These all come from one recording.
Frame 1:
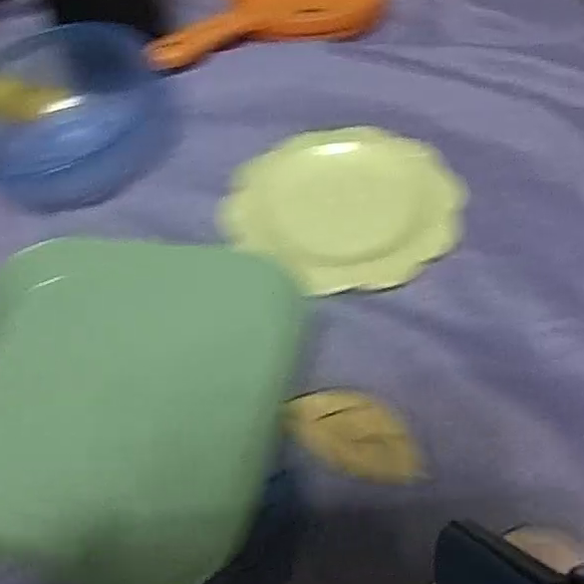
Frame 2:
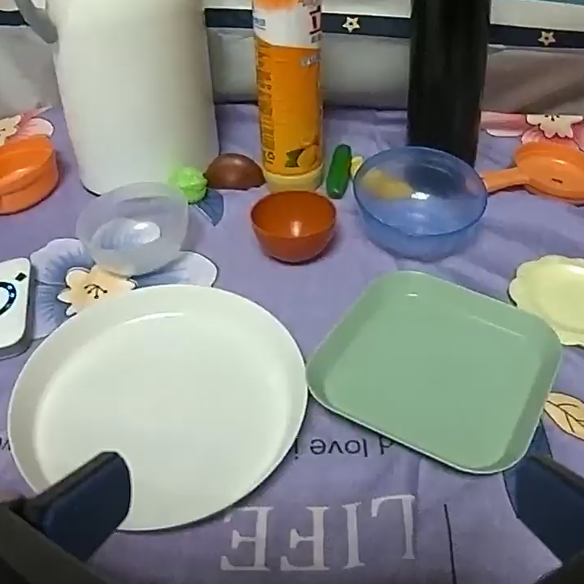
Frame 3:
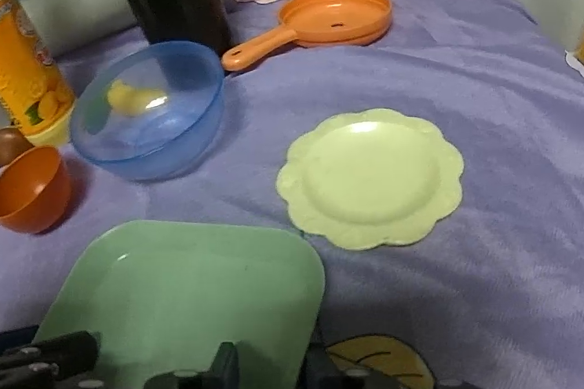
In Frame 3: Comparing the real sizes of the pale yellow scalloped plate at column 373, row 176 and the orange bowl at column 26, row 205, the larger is the pale yellow scalloped plate.
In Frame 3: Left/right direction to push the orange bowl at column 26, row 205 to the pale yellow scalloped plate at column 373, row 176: right.
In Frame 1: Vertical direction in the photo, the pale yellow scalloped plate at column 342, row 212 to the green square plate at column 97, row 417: down.
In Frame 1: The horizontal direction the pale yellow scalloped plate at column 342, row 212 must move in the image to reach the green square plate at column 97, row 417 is left.
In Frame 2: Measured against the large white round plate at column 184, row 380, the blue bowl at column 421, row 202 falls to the right in the image.
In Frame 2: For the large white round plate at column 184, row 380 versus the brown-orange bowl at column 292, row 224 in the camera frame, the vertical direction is down.
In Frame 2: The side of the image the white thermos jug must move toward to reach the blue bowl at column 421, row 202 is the right.
